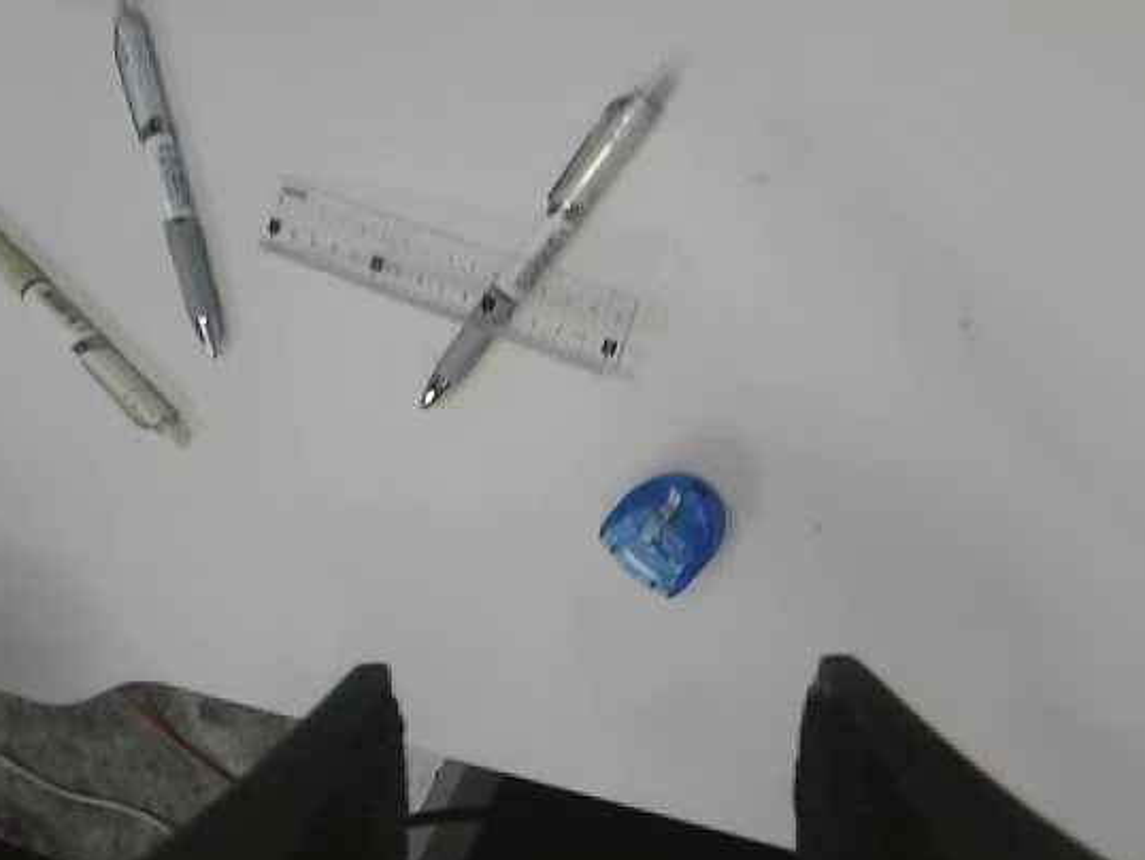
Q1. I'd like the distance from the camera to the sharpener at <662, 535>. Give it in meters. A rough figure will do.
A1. In camera coordinates, the sharpener at <662, 535> has a depth of 0.35 m.

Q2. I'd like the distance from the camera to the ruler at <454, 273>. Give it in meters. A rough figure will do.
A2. In camera coordinates, the ruler at <454, 273> has a depth of 0.39 m.

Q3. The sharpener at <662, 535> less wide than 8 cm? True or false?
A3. True.

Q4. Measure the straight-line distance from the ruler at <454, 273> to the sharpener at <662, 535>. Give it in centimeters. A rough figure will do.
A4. The distance separating the ruler at <454, 273> and the sharpener at <662, 535> is roughly 12 cm.

